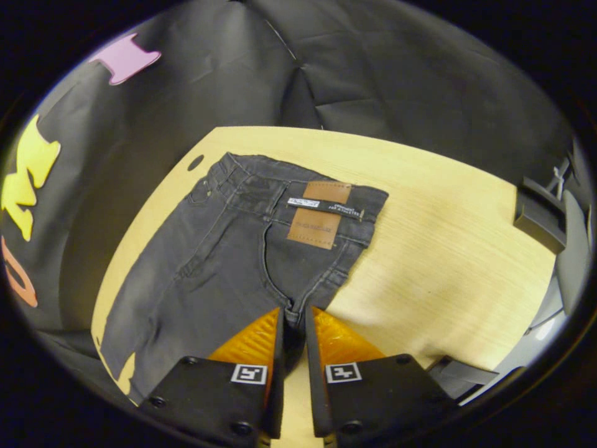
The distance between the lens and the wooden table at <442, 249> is 0.11 metres.
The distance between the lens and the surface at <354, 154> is 0.19 metres.
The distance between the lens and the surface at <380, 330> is 0.11 metres.
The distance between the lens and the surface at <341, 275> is 0.14 metres.
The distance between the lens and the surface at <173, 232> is 0.28 metres.
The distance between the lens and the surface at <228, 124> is 0.55 metres.
